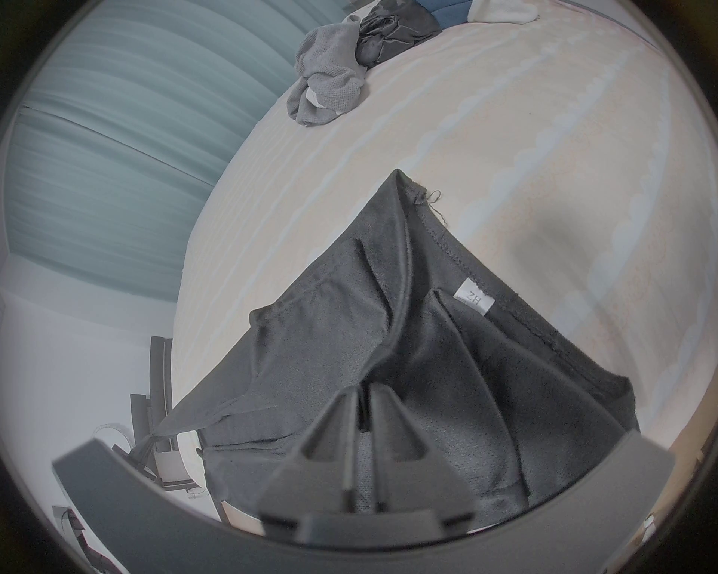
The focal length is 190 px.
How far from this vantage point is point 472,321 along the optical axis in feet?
0.29

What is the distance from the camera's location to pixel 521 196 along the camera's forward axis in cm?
8.8

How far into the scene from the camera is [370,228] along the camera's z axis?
5.58 inches

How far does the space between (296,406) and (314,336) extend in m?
0.06

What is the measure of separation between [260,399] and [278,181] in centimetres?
31.7

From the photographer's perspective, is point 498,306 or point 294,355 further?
point 294,355

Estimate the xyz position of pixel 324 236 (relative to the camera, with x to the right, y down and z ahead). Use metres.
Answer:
(-0.032, -0.048, 0.178)

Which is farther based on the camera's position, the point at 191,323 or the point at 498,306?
the point at 191,323

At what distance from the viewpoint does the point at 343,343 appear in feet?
0.44

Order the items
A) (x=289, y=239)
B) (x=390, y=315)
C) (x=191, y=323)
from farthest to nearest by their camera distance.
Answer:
(x=191, y=323) → (x=289, y=239) → (x=390, y=315)

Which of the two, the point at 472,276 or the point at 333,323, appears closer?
the point at 472,276

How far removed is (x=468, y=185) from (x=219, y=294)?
42.5 centimetres

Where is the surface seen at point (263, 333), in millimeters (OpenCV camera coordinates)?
(-104, 50, 196)

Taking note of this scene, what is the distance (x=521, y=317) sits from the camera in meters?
0.08

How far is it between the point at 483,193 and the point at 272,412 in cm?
25.3

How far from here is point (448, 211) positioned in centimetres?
11.5

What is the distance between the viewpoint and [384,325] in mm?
117

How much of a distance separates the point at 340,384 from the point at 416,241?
11.1cm

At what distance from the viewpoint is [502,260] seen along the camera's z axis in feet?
0.30

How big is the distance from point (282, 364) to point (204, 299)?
40.4cm

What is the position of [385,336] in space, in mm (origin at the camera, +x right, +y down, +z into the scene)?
(17, 30, 115)

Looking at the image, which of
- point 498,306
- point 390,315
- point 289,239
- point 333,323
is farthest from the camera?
point 289,239

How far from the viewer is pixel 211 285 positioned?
39.4cm
